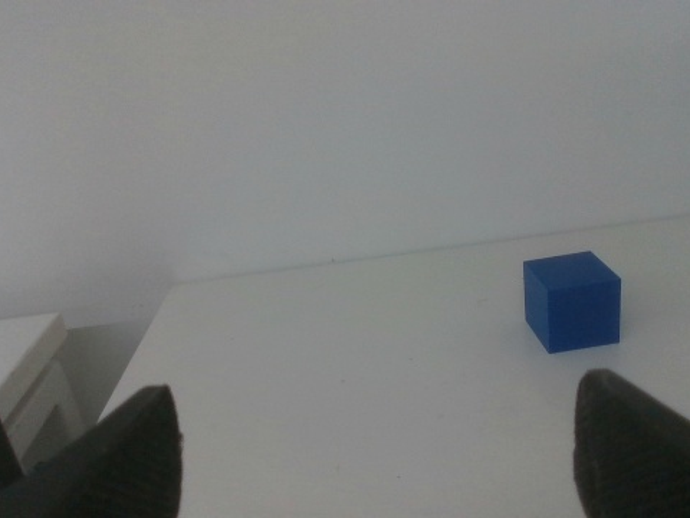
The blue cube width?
Approx. 2.6 inches.

